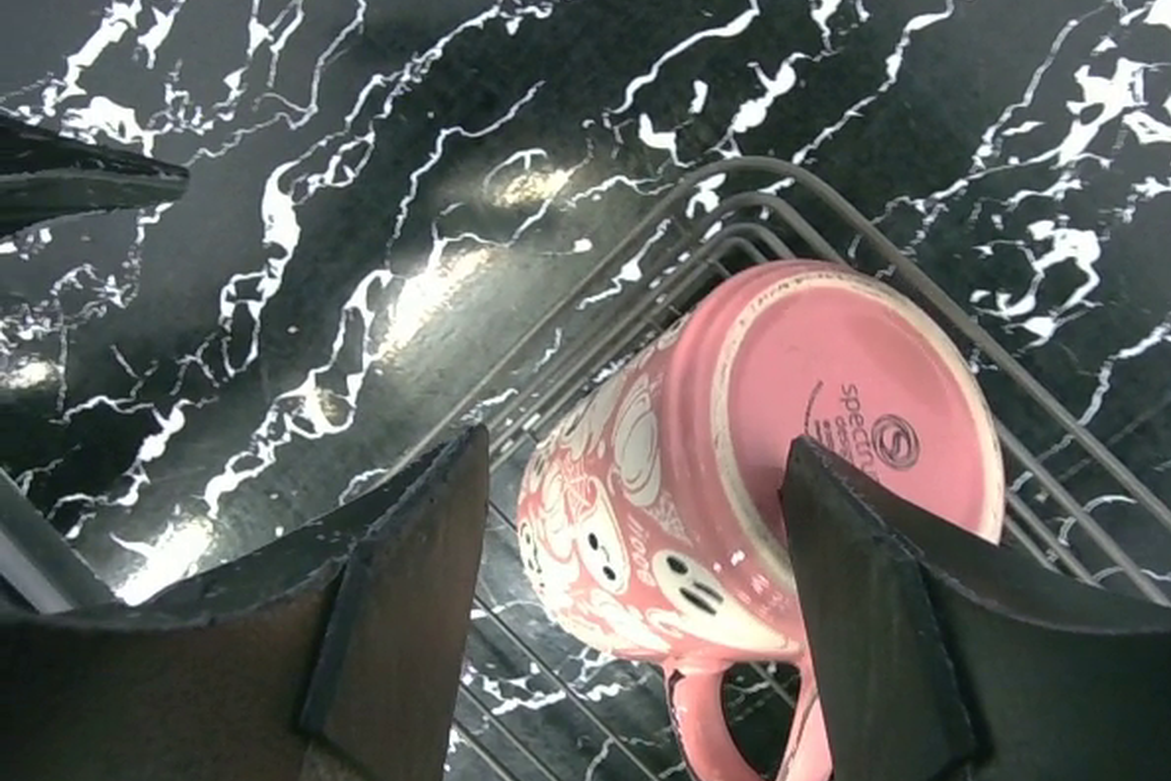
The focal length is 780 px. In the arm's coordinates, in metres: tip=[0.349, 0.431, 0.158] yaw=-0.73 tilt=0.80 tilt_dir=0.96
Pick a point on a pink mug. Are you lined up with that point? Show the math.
Pink mug: pixel (651, 523)
Going straight down, the gripper lands at: (634, 442)
Offset right in the picture ~ 0.003 m
Offset up in the picture ~ -0.016 m
Picture right, in the arm's axes = (cos(yaw), sin(yaw)) = (cos(-0.73), sin(-0.73)) = (0.745, -0.667)
Picture up, in the arm's axes = (-sin(yaw), cos(yaw)) = (0.667, 0.745)
Move = offset right * picture right + offset up * picture up = 0.003 * (0.745, -0.667) + (-0.016) * (0.667, 0.745) = (-0.008, -0.014) m
Goal = tip + move = (0.349, 0.431) + (-0.008, -0.014) = (0.341, 0.417) m
Length of the move = sqrt((-0.008)**2 + (-0.014)**2) = 0.016 m
Lined up (within 0.02 m)? 0.016 < 0.02, so yes
